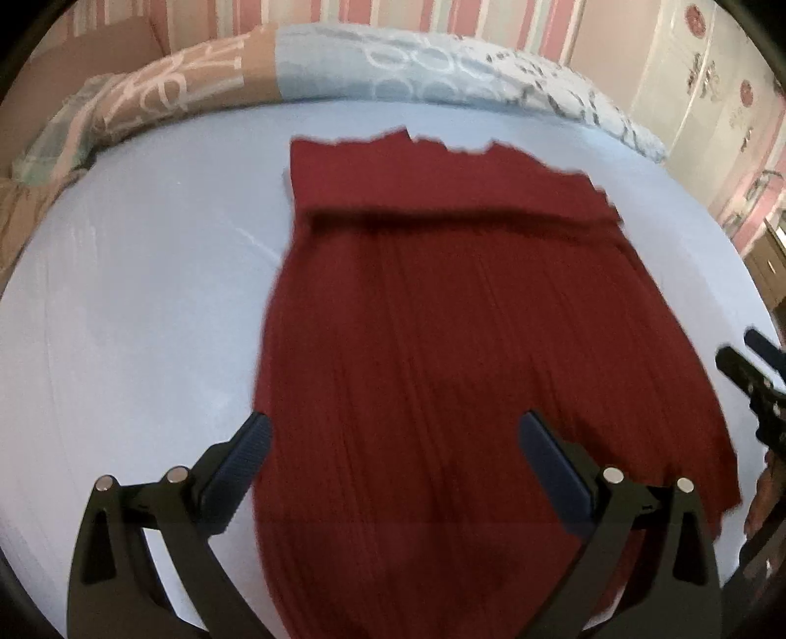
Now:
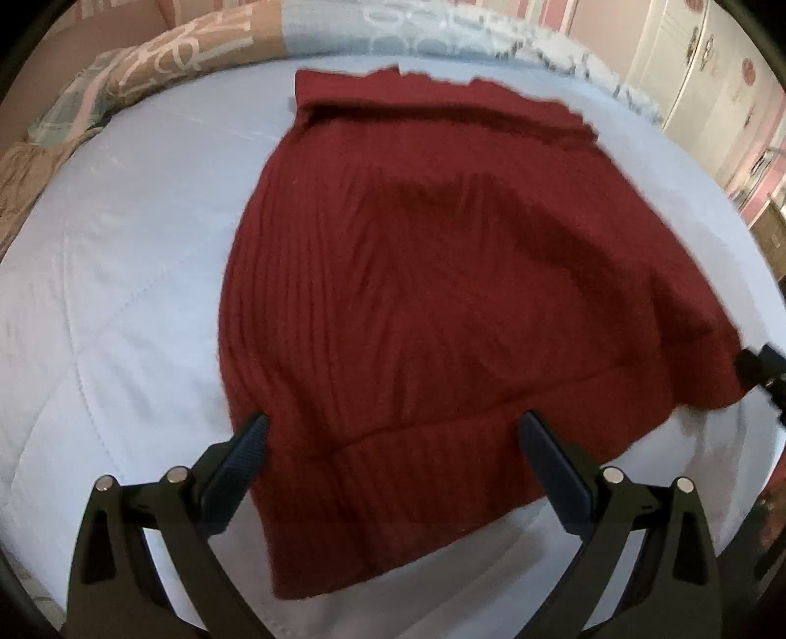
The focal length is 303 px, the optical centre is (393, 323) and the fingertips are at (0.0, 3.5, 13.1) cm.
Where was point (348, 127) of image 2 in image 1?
[357, 245]
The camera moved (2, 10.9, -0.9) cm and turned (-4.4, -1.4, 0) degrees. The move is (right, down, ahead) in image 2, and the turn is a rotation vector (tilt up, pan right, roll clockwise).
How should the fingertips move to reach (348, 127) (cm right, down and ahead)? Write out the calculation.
Same point in image 1: (357, 245)
Lens distortion: too large to triangulate
Estimated depth ≈ 25.6 cm
Right of the camera ≈ -4.5 cm
Down from the camera ≈ -19.6 cm
From the fingertips = (right, down, depth) − fingertips = (-4.5, -19.6, 25.6) − (0.0, 3.5, 13.1) = (-4.5, -23.1, 12.5) cm
Between the fingers? no
